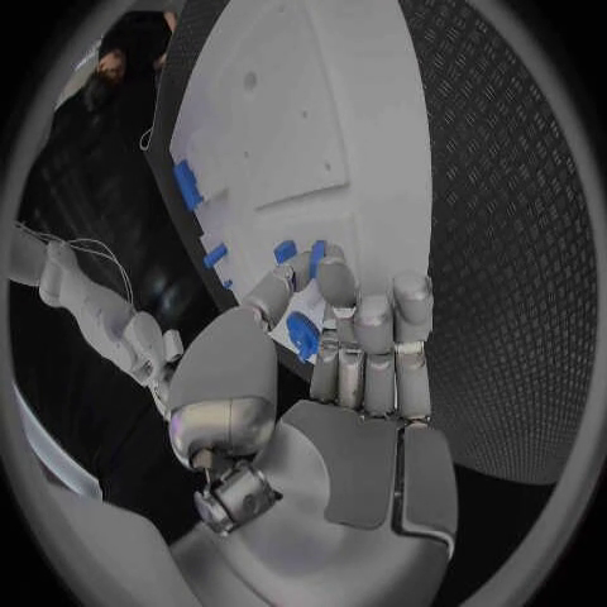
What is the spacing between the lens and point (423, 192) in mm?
77

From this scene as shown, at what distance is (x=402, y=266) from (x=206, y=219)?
0.314 meters

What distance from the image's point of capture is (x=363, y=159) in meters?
0.087

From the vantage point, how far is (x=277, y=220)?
0.515 feet

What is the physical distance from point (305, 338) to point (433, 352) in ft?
0.498

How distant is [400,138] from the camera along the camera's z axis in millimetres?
68

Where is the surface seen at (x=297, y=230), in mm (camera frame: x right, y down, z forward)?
(-8, -50, 140)

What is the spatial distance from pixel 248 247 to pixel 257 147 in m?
0.117

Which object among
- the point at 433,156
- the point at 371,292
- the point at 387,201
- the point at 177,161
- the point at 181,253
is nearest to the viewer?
the point at 433,156

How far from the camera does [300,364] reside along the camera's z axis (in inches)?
14.69

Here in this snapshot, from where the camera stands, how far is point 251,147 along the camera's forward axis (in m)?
0.118

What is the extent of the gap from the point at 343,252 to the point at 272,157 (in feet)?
0.270

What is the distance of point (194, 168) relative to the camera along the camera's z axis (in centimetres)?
18.0

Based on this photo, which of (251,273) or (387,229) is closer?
(387,229)

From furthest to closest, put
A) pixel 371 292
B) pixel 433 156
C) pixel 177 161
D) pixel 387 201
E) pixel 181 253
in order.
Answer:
pixel 181 253, pixel 177 161, pixel 371 292, pixel 387 201, pixel 433 156

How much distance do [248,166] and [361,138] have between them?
0.103 m

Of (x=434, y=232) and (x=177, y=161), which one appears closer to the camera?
(x=434, y=232)

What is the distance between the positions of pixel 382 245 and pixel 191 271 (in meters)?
0.792

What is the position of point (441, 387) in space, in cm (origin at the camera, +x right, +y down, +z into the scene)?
(14.9, 7.4, 14.2)

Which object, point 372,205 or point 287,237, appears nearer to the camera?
point 372,205

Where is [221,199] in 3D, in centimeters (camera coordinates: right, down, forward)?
(-11.7, -11.5, 20.1)

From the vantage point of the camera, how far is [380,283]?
129 millimetres

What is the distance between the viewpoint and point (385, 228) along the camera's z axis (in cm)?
10.3
